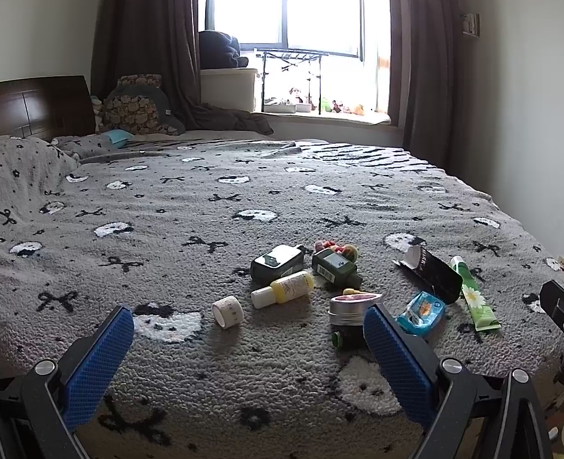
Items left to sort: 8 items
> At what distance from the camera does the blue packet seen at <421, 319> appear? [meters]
0.318 meters
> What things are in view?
A bed with a patterned grey blanket, bottles, a green tube, a blue packet, a small white container, curtains and a window are in view.
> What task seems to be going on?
A gripper seems to be about to pick up or sort small items on a bed.
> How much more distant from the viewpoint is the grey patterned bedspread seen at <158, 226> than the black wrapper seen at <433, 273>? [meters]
0.156 meters
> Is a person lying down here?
No, nobody is.
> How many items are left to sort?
8 items
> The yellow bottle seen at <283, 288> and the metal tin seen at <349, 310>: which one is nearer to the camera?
the metal tin
